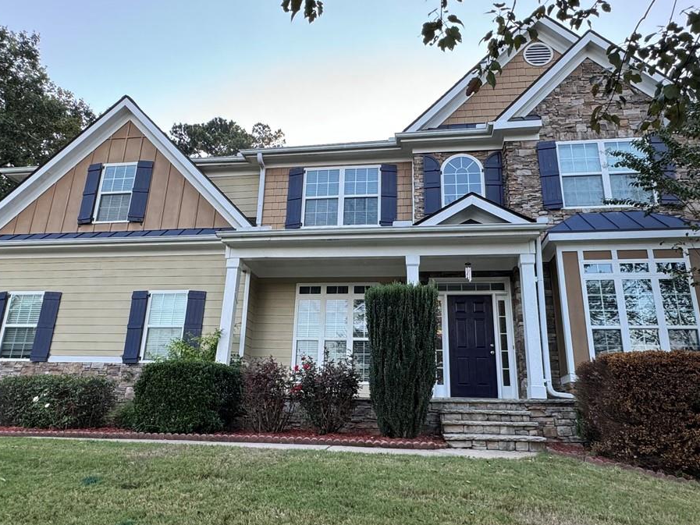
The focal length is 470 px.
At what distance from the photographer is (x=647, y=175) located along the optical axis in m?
8.14

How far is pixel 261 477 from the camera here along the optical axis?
3905 mm

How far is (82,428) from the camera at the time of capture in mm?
7622

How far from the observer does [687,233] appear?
8.09 meters

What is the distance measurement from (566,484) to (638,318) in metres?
5.01

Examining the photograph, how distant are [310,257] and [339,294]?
5.32 feet

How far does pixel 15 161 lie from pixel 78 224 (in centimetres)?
1233

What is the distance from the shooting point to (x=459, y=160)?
1044 cm

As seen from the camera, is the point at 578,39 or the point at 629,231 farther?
the point at 578,39

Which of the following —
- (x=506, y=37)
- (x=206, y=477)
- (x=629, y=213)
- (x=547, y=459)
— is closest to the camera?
(x=506, y=37)

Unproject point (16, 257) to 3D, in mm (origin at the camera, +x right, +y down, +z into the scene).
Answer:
(-7490, -102, 10631)

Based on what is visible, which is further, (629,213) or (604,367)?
(629,213)

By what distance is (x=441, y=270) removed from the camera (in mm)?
9515

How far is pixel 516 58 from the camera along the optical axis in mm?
11498

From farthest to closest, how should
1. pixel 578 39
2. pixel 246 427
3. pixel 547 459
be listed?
pixel 578 39, pixel 246 427, pixel 547 459

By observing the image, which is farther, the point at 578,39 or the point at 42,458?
the point at 578,39

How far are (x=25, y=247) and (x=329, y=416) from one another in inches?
323

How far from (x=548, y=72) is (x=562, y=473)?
868 cm

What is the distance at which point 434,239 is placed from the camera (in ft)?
27.2

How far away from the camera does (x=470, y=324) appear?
9.38 meters

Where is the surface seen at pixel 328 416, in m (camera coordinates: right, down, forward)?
(-0.31, 2.27, 6.86)

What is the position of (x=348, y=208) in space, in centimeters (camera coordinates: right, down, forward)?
(-4, -122, 1073)

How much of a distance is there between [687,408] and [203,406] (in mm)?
6127
